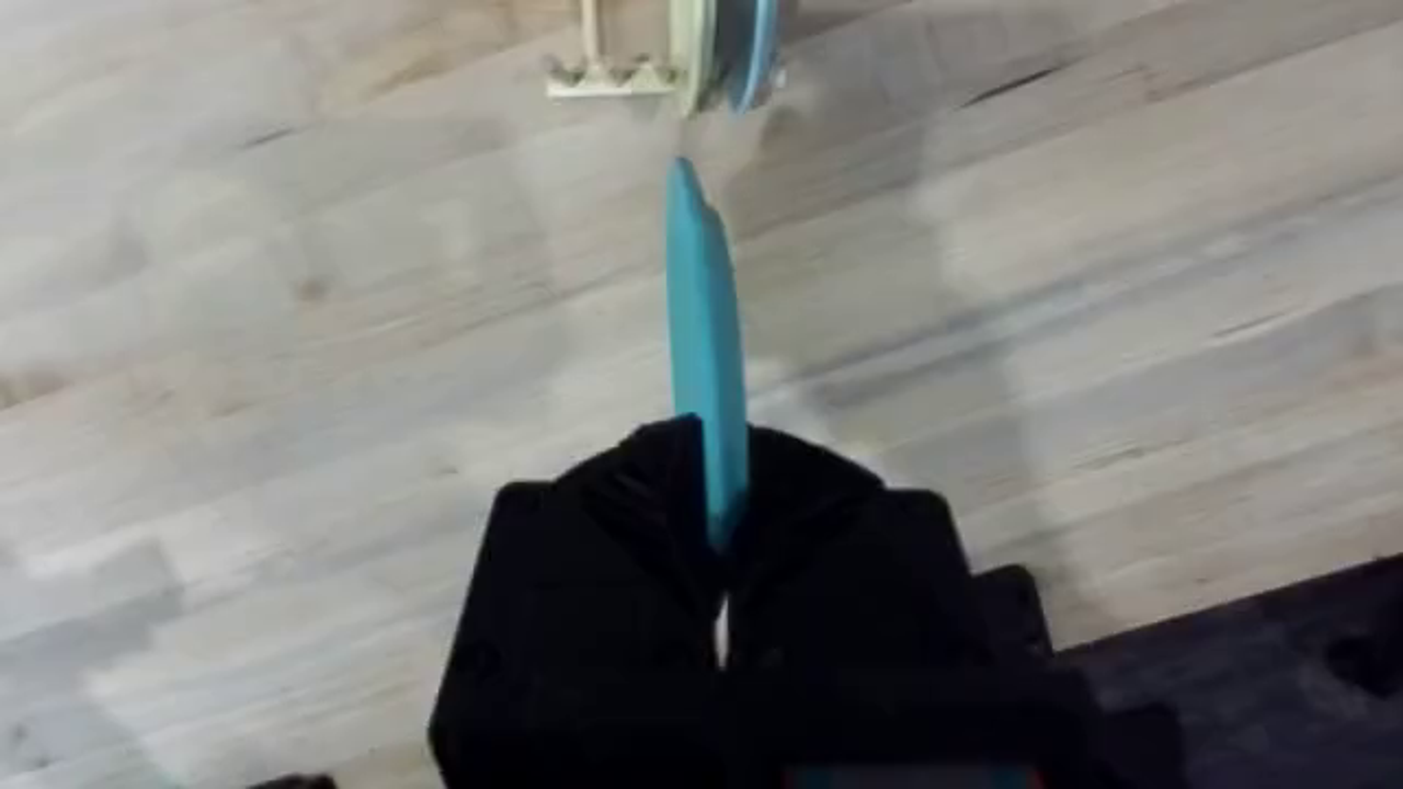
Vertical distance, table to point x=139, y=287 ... 0 cm.
